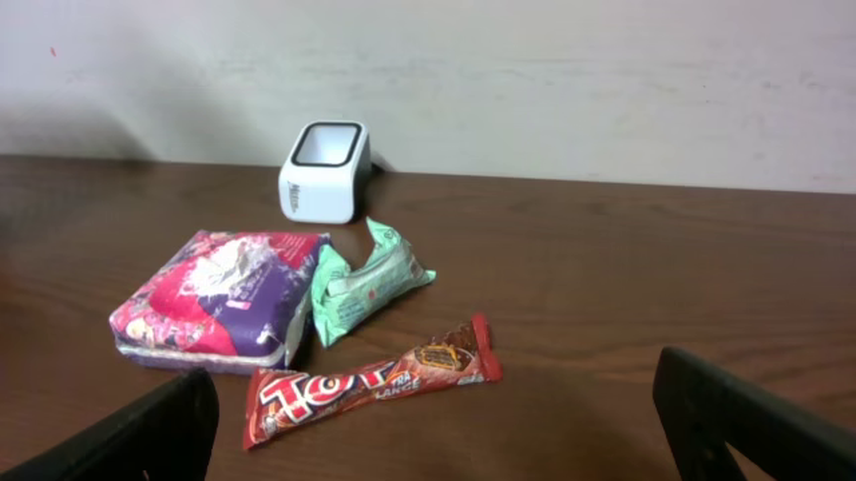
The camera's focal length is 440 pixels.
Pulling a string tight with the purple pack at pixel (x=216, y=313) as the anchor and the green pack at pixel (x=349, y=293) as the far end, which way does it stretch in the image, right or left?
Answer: right
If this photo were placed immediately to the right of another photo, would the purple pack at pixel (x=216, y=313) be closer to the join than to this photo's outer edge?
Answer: yes
